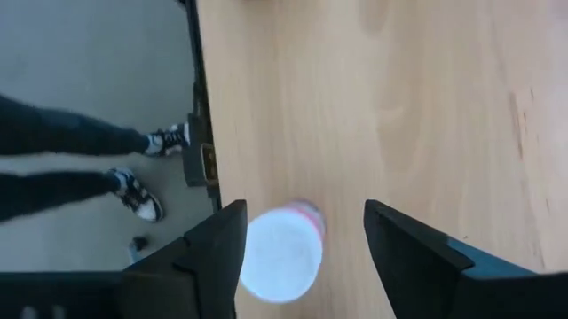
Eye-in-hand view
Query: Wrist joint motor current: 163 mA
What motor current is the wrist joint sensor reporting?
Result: The wrist joint's motor current is 163 mA.
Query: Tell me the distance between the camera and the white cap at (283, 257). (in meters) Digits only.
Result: 0.118
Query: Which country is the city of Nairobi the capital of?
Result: Nairobi is the capital of Kenya.
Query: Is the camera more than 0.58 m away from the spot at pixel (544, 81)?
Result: No
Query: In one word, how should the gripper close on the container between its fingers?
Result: Gently
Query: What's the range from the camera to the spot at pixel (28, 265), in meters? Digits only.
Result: 1.345
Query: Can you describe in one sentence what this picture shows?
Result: A gripper's two dark fingers are open around a white-topped, pinkish container on a light wooden table, with a person's legs and black-and-white sneakers visible on the grey floor beyond the edge.
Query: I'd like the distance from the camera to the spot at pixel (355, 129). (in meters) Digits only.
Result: 0.192
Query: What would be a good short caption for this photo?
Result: A gripper reaches for a white-lidded container near the edge of a wooden table.
